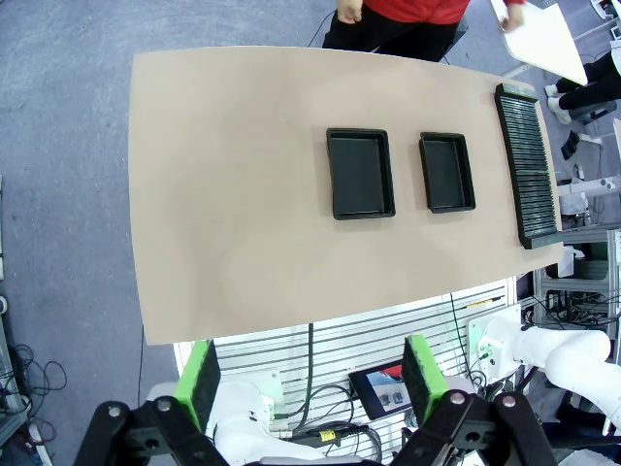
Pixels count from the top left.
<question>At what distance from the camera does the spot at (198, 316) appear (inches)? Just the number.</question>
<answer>24.8</answer>
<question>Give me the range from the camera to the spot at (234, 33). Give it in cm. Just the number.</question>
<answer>152.2</answer>
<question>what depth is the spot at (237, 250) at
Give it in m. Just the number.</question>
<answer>0.657</answer>
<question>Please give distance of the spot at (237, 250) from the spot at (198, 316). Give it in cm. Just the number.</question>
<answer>14.6</answer>
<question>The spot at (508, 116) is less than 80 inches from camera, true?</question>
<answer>yes</answer>
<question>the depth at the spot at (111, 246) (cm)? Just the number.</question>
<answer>135.2</answer>
